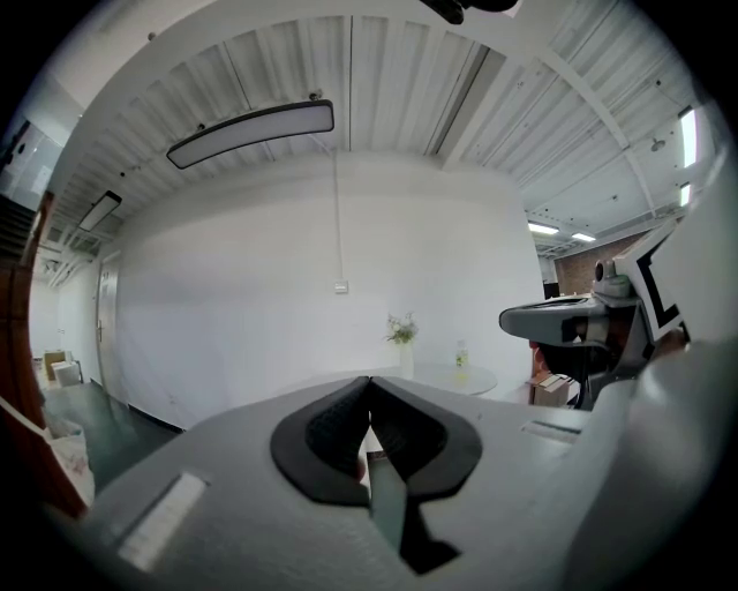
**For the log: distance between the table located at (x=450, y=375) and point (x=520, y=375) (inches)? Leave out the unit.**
40.1

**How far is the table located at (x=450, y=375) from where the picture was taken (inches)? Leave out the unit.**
33.6

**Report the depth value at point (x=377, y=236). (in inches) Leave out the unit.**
48.2

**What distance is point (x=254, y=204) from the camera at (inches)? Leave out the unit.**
46.7

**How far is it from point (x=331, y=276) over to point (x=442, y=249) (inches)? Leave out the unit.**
33.5

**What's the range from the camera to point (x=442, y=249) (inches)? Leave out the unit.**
49.3

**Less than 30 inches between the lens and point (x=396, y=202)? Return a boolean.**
false

